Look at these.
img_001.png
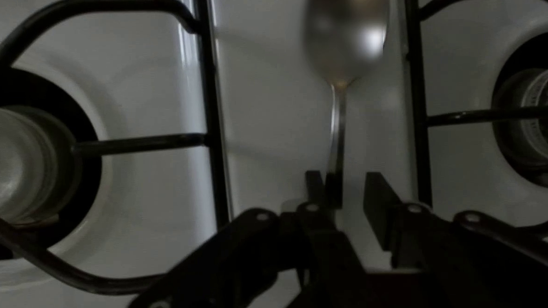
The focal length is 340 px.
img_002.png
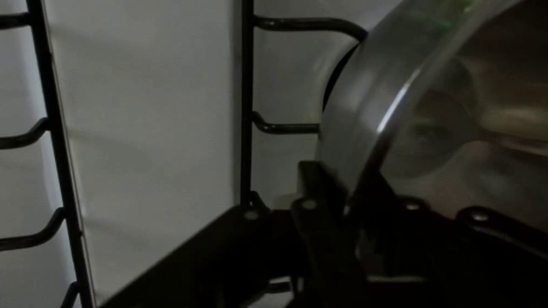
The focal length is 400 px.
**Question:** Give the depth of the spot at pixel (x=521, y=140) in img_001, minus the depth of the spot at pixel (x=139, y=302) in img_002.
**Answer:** 13.0 centimeters

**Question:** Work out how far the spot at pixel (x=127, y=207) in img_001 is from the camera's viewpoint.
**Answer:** 18.7 centimeters

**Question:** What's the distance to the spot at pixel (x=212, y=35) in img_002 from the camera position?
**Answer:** 22.5 centimeters

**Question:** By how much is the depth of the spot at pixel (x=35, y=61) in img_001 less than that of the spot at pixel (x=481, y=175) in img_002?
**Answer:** 4.8 centimeters

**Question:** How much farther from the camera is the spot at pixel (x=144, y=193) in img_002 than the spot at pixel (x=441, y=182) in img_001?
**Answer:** 4.2 centimeters

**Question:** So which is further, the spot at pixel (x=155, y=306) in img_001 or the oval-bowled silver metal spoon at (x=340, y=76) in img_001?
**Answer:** The oval-bowled silver metal spoon at (x=340, y=76) in img_001

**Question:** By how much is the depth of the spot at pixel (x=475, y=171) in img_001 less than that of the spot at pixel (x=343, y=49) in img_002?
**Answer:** 5.6 centimeters

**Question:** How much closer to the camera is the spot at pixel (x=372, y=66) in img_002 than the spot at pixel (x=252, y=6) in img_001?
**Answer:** 3.4 centimeters

